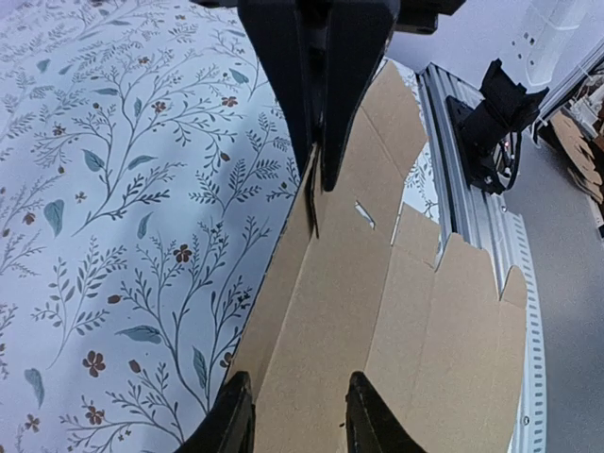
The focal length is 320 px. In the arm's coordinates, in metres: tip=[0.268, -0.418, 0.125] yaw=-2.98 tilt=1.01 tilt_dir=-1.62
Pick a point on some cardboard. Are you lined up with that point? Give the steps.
Cardboard: pixel (365, 327)
Spot straight below the gripper: (241, 389)
Gap right in the picture ≈ 0.092 m
Gap up in the picture ≈ 0.048 m
Picture right, in the arm's axes = (cos(yaw), sin(yaw)) = (cos(-2.98), sin(-2.98)) = (-0.987, -0.161)
Picture up, in the arm's axes = (-sin(yaw), cos(yaw)) = (0.161, -0.987)
Move = gap right × picture right + gap up × picture up = 0.092 × (-0.987, -0.161) + 0.048 × (0.161, -0.987) = (-0.083, -0.062) m
New position = tip + move = (0.268, -0.418) + (-0.083, -0.062) = (0.185, -0.480) m
Distance to move = √((-0.083)² + (-0.062)²) = 0.104 m
Lined up (within 0.02 m)? 0.104 ≥ 0.02, so no
